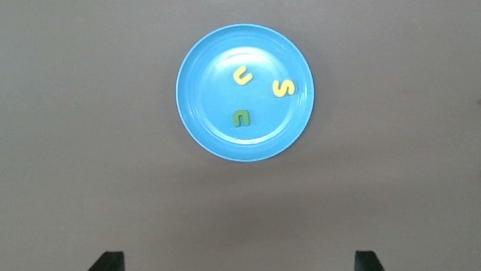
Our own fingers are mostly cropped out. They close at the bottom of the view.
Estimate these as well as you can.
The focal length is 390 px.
In the gripper's forward direction, the gap from the tips to the blue plate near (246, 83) measures 16.4in.
Judging by the wrist camera, the tool tip reaches alignment with the blue plate by moving up.
